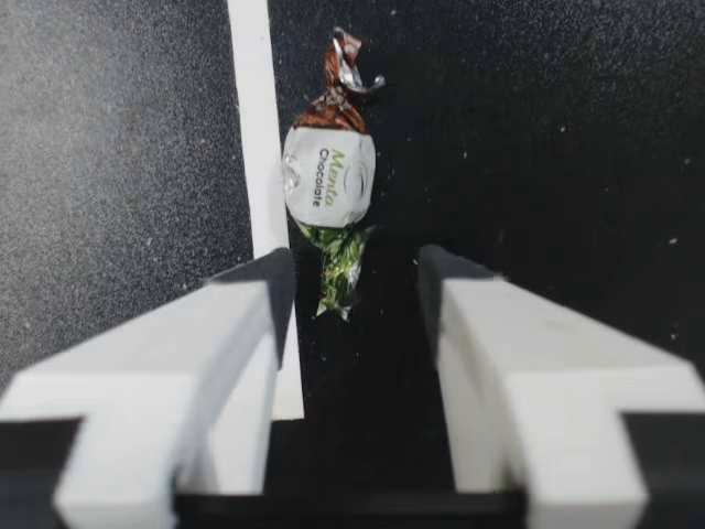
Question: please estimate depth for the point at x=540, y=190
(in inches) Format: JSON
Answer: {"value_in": 6.3}

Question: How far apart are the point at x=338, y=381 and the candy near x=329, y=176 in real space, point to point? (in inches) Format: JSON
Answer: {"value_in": 1.9}

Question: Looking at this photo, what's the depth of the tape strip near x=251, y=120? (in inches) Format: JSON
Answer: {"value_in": 6.3}

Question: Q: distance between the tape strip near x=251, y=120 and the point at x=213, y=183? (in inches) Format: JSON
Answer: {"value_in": 0.7}

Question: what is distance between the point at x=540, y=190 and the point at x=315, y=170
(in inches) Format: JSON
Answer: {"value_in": 2.0}

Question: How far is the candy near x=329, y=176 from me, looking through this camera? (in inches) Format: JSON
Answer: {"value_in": 6.1}

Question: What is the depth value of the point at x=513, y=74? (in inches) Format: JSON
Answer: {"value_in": 6.2}

